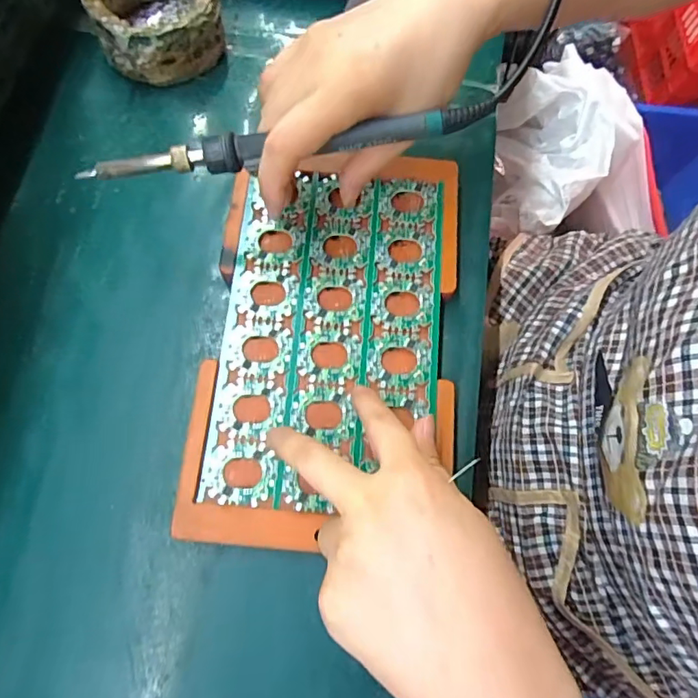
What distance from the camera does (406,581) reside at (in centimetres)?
18.5

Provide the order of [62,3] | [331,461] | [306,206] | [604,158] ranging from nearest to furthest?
[331,461]
[306,206]
[62,3]
[604,158]

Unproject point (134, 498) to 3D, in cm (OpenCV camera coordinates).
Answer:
(-11.5, 8.0, 27.0)

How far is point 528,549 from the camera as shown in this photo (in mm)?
316

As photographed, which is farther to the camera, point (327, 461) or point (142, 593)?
point (142, 593)

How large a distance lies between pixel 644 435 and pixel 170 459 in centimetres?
23.7

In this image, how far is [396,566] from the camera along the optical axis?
0.19m

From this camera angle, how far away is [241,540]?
0.25 m

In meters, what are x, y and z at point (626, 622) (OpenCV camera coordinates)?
(0.159, 0.157, 0.289)

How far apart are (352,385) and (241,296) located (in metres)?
0.08

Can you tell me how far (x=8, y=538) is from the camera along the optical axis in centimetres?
26.3

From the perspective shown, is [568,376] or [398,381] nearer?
[398,381]

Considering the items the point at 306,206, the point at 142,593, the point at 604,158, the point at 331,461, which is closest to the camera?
the point at 331,461

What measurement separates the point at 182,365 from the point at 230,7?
0.28 meters

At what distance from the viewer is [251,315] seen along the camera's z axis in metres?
0.29

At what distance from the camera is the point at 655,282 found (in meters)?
0.26

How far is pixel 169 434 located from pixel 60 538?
7.4 cm

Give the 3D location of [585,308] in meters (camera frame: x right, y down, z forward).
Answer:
(0.162, -0.028, 0.346)

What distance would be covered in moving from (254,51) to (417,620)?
0.38 meters

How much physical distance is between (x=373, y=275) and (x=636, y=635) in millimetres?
254

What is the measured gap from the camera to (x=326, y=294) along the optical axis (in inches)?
11.68

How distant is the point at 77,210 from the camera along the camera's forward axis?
31.8 centimetres

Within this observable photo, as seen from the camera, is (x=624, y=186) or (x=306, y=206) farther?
(x=624, y=186)
